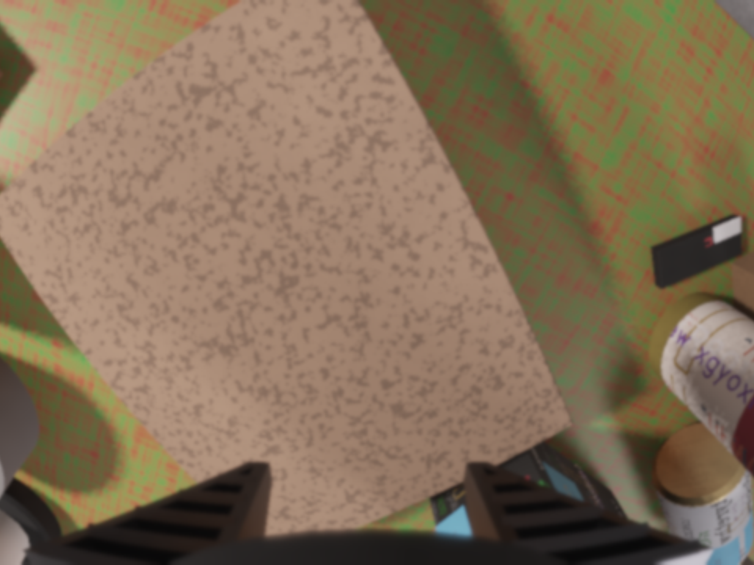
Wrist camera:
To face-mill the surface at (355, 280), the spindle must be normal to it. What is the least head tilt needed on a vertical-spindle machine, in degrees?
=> About 0°
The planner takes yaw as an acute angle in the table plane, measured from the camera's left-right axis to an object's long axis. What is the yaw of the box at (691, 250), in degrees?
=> About 19°
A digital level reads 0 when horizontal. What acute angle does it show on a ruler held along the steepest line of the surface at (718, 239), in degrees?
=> About 0°
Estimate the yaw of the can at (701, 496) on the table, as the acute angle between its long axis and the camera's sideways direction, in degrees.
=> About 58°
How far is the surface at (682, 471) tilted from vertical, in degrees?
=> About 0°
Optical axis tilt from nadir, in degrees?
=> About 21°
